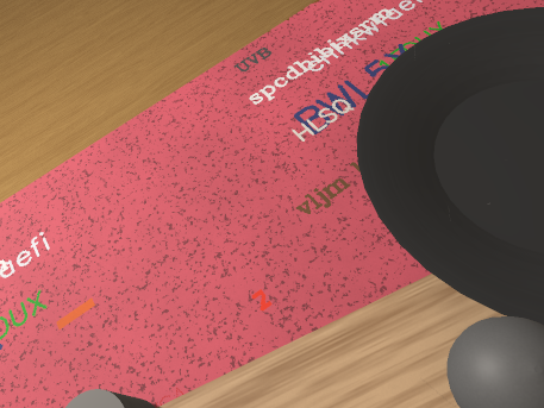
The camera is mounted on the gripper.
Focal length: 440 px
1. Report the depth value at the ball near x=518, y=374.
Roughly 142 mm from the viewpoint.
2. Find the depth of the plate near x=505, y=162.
Estimated at 221 mm.
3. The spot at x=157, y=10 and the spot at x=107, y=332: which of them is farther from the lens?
I'd go with the spot at x=157, y=10.
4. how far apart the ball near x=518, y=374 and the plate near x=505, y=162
Looks like 113 mm.
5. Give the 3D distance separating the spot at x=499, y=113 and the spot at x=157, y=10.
It comes to 1569 mm.
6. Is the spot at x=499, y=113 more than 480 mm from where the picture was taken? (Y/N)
N
